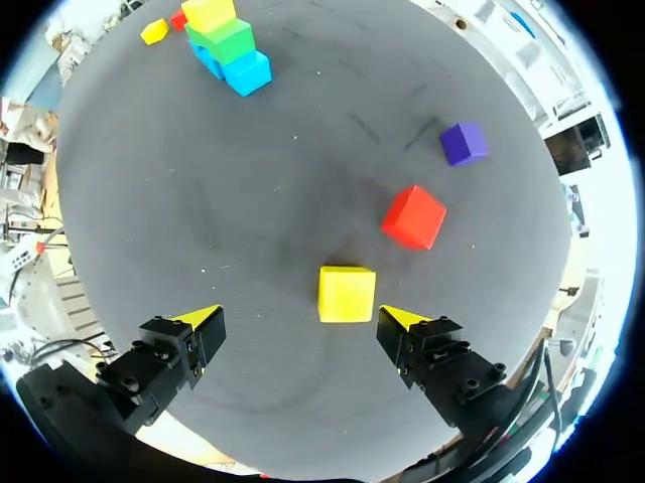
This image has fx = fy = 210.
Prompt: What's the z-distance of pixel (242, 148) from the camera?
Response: I'd estimate 14.8 centimetres.

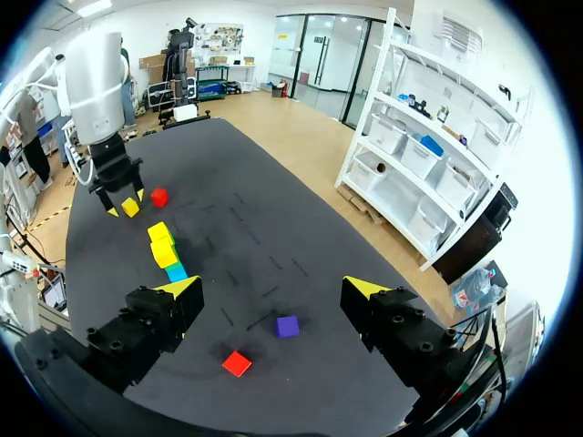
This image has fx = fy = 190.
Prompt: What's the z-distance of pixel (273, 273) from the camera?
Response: I'd estimate 34.0 centimetres.

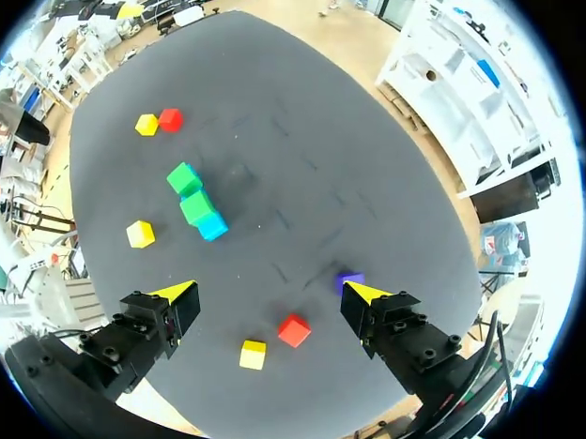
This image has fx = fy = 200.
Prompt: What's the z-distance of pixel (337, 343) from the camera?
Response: I'd estimate 25.2 centimetres.

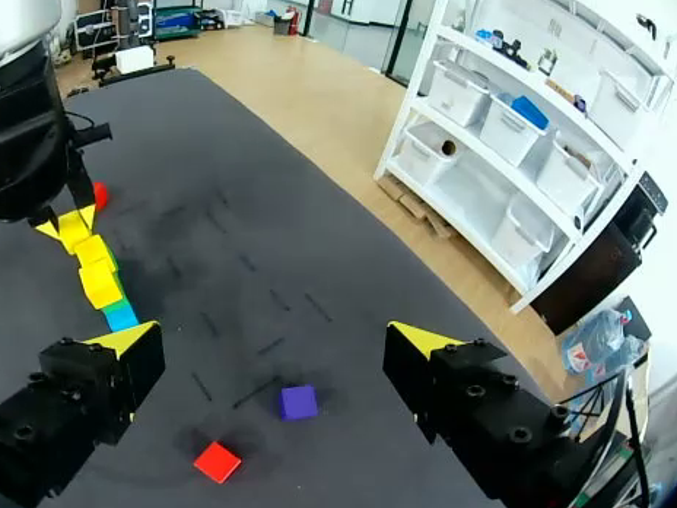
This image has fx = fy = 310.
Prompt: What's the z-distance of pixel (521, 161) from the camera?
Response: I'd estimate 116.0 centimetres.

